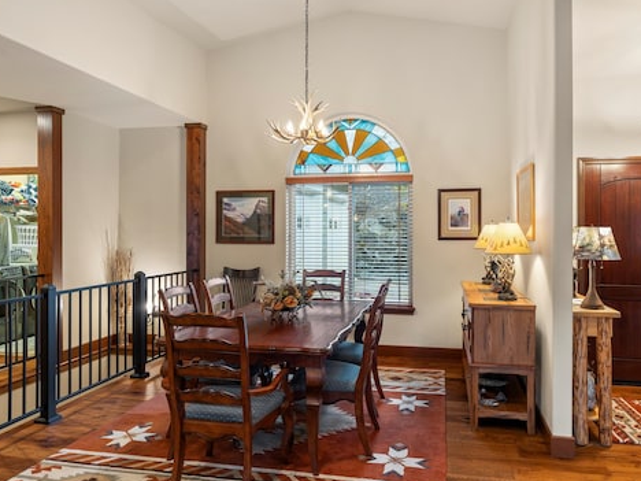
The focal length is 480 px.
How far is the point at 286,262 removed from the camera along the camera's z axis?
18.5 ft

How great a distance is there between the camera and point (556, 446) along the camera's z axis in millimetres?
2936

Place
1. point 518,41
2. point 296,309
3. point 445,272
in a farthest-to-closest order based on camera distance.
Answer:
1. point 445,272
2. point 518,41
3. point 296,309

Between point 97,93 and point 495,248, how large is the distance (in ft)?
12.3

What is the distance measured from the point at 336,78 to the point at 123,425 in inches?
157

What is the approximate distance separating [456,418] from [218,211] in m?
3.61

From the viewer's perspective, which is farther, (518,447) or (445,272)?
(445,272)

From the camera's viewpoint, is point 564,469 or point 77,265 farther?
point 77,265

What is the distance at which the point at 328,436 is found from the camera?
130 inches

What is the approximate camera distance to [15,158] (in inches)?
228

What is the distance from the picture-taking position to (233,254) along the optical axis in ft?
19.1

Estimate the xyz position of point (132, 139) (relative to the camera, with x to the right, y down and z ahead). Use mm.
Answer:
(-2292, -1243, 6006)

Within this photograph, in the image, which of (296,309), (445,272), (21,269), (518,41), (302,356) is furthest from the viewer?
(21,269)

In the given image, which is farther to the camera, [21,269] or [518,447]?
[21,269]

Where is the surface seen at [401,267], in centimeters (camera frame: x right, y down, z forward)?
(92, 31, 532)

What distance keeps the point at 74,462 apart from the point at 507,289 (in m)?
3.14

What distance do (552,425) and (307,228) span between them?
3363 millimetres

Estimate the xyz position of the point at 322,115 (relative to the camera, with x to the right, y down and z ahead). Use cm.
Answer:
(3, -142, 545)

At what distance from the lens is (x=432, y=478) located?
272cm

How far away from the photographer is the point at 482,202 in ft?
16.5

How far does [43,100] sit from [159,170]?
1459 millimetres

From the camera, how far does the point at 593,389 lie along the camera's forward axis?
323 centimetres

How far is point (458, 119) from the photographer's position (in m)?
5.08
